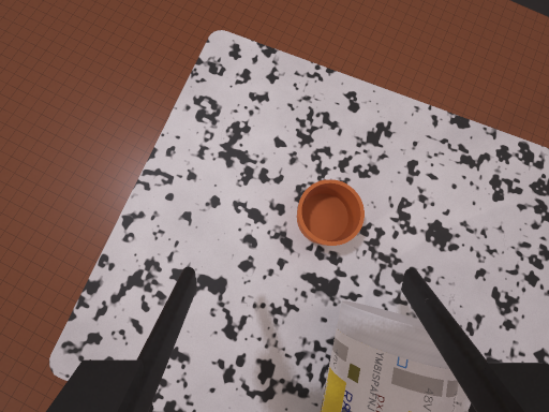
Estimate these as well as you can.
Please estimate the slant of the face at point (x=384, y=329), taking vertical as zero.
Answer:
55 degrees.
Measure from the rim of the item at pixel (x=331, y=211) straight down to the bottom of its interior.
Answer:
2 cm.
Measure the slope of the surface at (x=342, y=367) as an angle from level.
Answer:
69 degrees.
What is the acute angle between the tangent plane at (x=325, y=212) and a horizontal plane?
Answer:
0 degrees.
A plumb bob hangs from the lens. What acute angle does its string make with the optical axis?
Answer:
11 degrees.
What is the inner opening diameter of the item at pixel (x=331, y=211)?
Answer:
4 cm.
